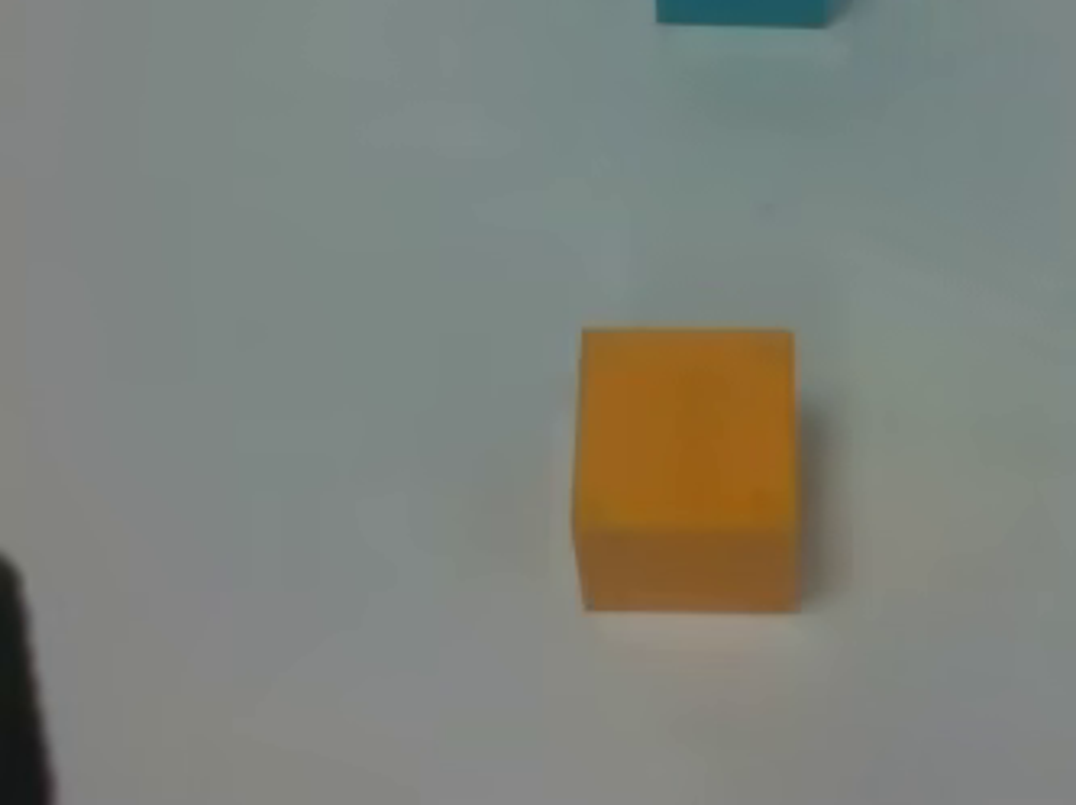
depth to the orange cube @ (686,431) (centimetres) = 32.2
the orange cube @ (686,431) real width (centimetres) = 3.6
